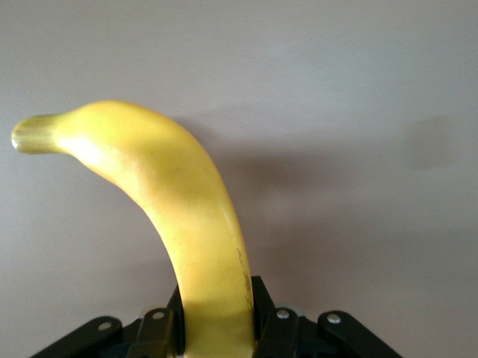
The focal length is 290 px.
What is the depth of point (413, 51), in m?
0.16
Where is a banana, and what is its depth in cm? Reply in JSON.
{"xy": [127, 142], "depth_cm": 10.4}
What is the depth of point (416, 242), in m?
0.18
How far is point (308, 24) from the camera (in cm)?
16.3
